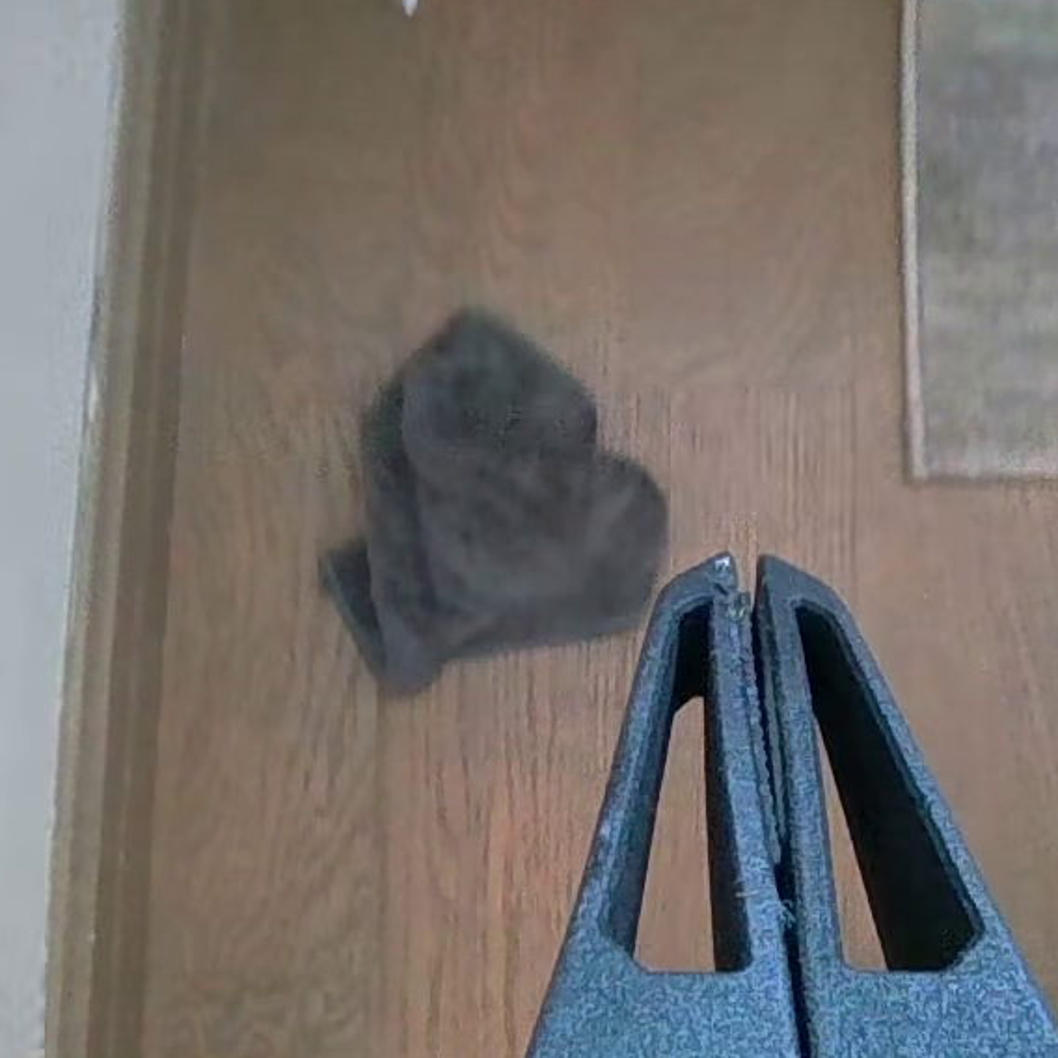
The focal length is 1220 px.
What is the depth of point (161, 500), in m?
0.634
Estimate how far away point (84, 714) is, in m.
0.568
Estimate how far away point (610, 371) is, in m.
0.661
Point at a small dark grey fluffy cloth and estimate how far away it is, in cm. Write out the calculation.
Location: (503, 559)
Opposite edges: (347, 619), (596, 430)
Apparent size = sqrt((596 - 347)**2 + (619 - 430)**2) = 313 px
True size ~ 16.7 cm
Distance = focal length * true size / apparent size = 1220 * 16.7 / 313 = 65.1 cm
